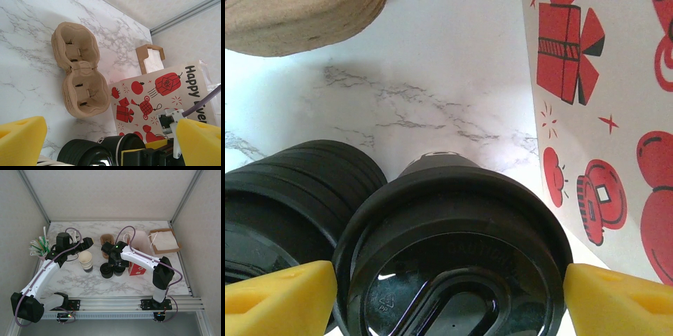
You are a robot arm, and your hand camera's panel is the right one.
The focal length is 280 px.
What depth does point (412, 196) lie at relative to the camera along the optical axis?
91 mm

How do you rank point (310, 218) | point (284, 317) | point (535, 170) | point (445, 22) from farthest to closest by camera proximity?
point (535, 170) → point (445, 22) → point (310, 218) → point (284, 317)

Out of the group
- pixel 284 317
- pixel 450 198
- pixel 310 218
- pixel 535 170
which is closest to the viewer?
pixel 284 317

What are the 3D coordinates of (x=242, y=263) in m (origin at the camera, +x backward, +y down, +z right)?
(-0.107, 0.037, -0.081)

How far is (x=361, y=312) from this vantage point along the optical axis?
8.6 centimetres

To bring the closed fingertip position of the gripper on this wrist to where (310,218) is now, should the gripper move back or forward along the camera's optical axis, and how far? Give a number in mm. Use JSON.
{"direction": "forward", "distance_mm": 18}

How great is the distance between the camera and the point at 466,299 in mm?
85

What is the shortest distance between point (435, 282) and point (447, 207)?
23mm

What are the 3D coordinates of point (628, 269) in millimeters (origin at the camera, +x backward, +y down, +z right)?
(-126, 46, 83)

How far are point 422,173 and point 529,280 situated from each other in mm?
48

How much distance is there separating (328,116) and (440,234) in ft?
0.470

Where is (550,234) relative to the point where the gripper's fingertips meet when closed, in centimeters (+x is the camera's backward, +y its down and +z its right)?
(-0.2, -1.4, 3.5)

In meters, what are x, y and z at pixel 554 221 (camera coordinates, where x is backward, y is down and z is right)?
(-0.094, 0.018, 0.036)

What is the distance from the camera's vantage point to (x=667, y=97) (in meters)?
0.084

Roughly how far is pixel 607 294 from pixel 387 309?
63 mm

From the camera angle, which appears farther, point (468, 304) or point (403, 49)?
point (403, 49)

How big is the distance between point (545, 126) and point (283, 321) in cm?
17.1

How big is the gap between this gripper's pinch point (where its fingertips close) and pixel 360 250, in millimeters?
32

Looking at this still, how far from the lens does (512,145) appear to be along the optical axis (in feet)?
0.656

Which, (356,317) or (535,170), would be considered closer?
(356,317)

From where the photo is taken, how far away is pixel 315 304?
0.081 meters

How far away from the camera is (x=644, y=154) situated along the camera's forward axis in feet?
0.327

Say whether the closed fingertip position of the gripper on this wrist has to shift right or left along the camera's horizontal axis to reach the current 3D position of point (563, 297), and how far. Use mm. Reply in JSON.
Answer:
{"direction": "right", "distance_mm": 36}

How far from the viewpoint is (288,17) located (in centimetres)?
10.4

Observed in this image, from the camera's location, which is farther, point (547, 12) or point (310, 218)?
point (547, 12)

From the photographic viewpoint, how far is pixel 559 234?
94 millimetres
